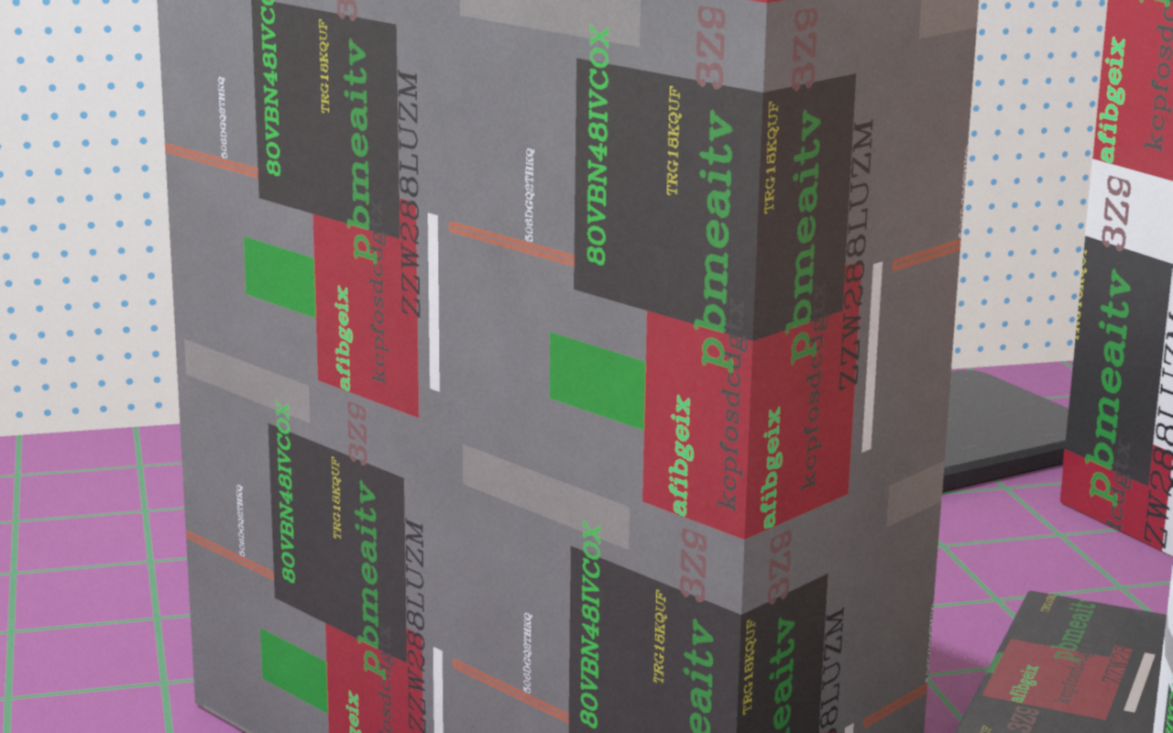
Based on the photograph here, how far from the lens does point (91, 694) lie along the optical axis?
503 millimetres

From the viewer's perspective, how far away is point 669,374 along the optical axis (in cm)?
35.9

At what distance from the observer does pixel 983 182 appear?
42.57 inches

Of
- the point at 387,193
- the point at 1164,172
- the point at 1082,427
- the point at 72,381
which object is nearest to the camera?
the point at 387,193

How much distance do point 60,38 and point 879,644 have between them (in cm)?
65.7

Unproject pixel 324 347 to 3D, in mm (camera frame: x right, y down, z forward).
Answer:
(-55, -4, 428)

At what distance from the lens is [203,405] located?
1.527ft

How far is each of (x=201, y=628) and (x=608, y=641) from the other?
5.52 inches

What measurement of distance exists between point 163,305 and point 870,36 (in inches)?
27.40

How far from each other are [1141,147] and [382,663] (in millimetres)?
273

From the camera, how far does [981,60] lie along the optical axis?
1.059 m

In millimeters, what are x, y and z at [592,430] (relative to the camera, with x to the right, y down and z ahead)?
(1, 12, 377)

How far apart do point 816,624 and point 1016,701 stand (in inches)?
2.71

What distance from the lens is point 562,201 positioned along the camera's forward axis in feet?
1.209

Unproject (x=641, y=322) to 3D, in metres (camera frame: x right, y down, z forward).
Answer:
(0.010, -0.008, 0.362)

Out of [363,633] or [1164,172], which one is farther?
[1164,172]

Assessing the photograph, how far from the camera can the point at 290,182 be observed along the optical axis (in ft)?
1.390

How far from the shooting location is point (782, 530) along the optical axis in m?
0.363

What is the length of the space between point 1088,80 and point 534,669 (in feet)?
2.486

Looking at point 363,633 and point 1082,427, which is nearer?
point 363,633

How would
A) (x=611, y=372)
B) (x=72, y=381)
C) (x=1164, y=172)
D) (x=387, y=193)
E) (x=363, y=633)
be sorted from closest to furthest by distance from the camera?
(x=611, y=372)
(x=387, y=193)
(x=363, y=633)
(x=1164, y=172)
(x=72, y=381)

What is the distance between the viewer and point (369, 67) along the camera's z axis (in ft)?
1.305
